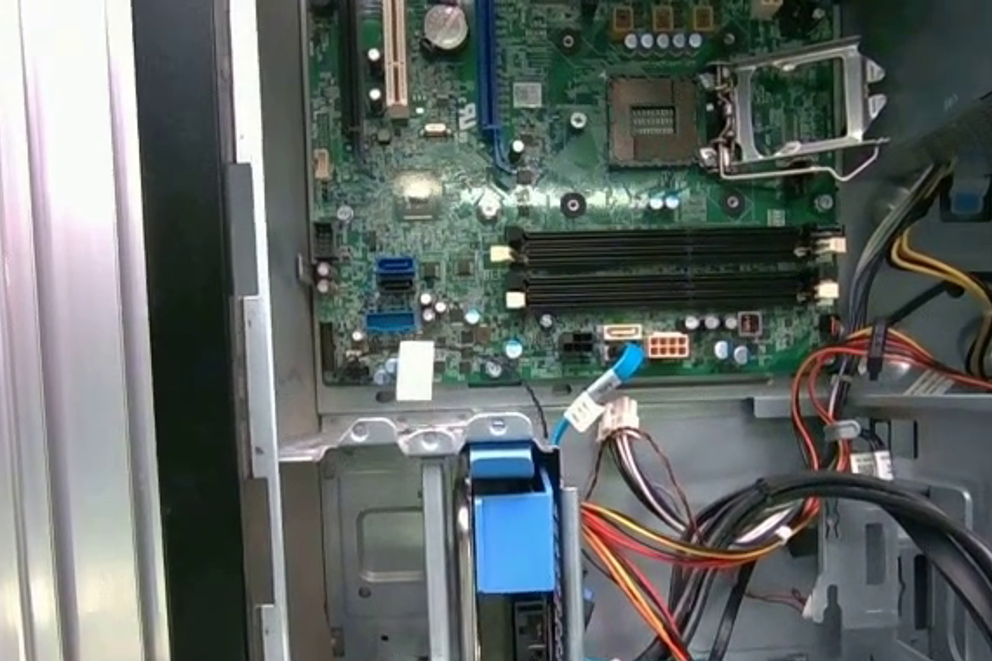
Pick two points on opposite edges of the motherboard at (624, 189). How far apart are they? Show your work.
Actual size ≈ 24.4 cm
Edges: (311, 193), (837, 187)
Size in pixels = sqrt((837 - 311)^2 + (193 - 187)^2) = 526 px
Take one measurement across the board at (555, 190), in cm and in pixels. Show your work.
Actual size ≈ 24.3 cm
Edges: (310, 193), (834, 188)
Size in pixels = sqrt((834 - 310)^2 + (193 - 188)^2) = 524 px
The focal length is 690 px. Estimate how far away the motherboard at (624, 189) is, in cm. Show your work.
Distance = focal length * actual size / size in pixels = 690 * 24.4 / 526 = 32.0 cm
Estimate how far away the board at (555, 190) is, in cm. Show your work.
Distance = focal length * actual size / size in pixels = 690 * 24.3 / 524 = 32.0 cm
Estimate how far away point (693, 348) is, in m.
0.321
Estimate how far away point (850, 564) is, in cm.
28.8
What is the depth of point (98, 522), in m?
0.334
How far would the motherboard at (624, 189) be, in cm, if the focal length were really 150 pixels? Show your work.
Distance = focal length * actual size / size in pixels = 150 * 24.4 / 526 = 7.0 cm
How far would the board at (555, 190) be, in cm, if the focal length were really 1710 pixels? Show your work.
Distance = focal length * actual size / size in pixels = 1710 * 24.3 / 524 = 79.3 cm
